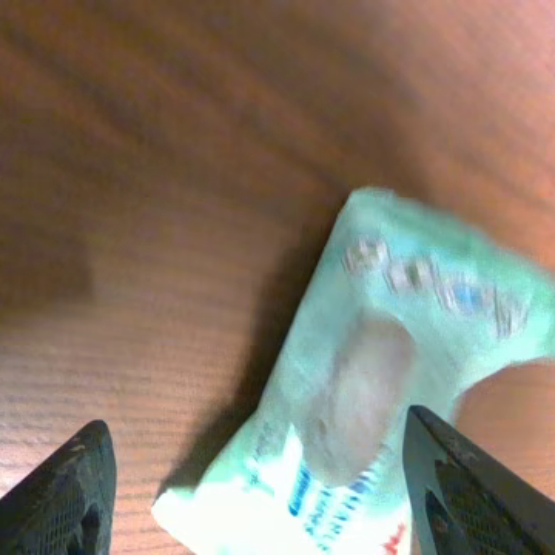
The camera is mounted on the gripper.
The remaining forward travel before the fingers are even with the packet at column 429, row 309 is 5 cm.
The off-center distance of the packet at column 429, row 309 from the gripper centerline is 5 cm to the right.
